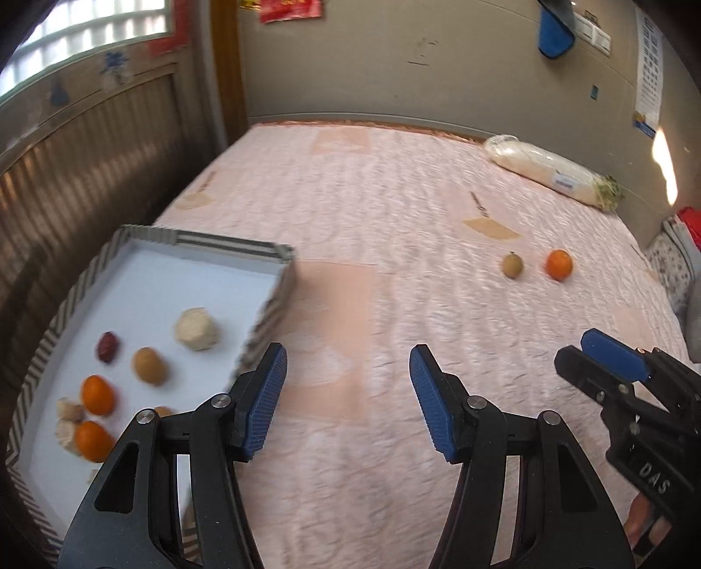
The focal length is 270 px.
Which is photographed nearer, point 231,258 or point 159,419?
point 159,419

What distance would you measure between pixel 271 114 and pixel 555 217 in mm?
728

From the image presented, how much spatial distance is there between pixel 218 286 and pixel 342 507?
19.5 centimetres

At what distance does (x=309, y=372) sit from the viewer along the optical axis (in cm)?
17.3

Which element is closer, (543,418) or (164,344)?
(543,418)

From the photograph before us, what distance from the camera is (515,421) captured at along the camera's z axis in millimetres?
67

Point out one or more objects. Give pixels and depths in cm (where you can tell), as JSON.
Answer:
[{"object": "pale chunk", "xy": [196, 329], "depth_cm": 16.6}, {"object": "red date", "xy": [107, 347]}, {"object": "striped-rimmed white tray", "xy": [189, 240], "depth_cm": 21.8}, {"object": "small brown fruit", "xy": [511, 265], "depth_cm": 22.4}, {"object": "ribbed metal panel", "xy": [88, 175]}]

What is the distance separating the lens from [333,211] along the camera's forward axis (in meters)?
0.29

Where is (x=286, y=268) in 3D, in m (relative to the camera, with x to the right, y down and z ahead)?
(-0.042, -0.012, 0.186)

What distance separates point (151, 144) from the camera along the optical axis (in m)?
0.37

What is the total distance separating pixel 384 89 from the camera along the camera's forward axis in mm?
556

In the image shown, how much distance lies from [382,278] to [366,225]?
0.240 feet

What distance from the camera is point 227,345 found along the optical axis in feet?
0.60

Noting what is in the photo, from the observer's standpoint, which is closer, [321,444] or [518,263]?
[321,444]

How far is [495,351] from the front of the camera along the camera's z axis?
18.3cm

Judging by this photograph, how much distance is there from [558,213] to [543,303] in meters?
0.23

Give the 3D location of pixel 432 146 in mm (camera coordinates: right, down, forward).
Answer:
(160, -262, 442)

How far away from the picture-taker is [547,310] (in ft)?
0.68
